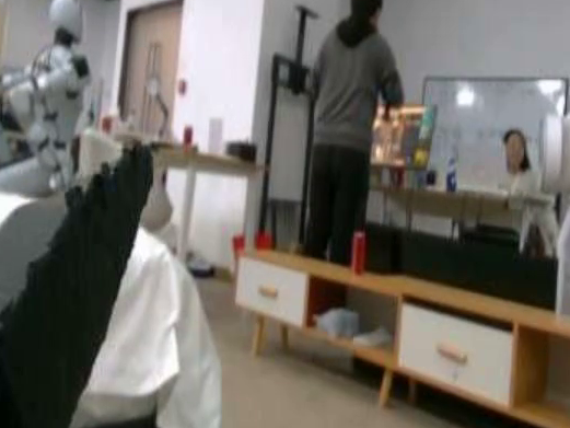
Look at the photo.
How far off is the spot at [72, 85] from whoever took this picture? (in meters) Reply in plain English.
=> Around 2.64 m.
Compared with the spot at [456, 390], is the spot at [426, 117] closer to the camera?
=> no
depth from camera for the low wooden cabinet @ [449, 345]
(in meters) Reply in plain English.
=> 1.84 m from the camera.
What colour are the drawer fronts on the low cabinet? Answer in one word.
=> White
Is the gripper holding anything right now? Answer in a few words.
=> No, nothing that can be seen.
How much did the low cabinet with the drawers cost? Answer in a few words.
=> Can't tell from the photo.
